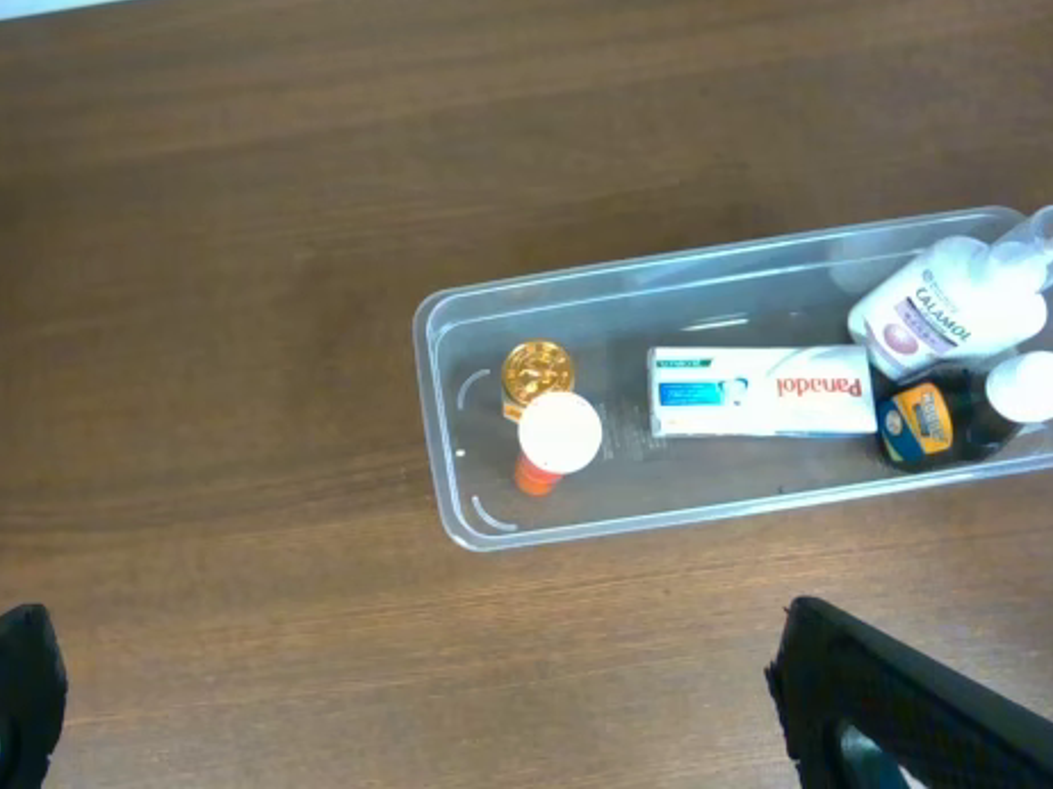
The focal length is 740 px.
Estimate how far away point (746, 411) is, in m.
0.422
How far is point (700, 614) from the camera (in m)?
0.423
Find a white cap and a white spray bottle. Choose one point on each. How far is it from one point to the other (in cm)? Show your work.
White cap: pixel (1033, 381), depth ≈ 33.7 cm
White spray bottle: pixel (958, 308), depth ≈ 37.0 cm
Gap in the image plane ≈ 3.8 cm
Depth gap = 37.0 - 33.7 = 3.3 cm
Distance = sqrt(gap in the image plane^2 + depth gap^2) = sqrt(3.8^2 + 3.3^2) = 5.0 cm
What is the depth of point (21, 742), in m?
0.086
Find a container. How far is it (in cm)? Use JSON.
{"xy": [751, 295], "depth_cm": 43.4}
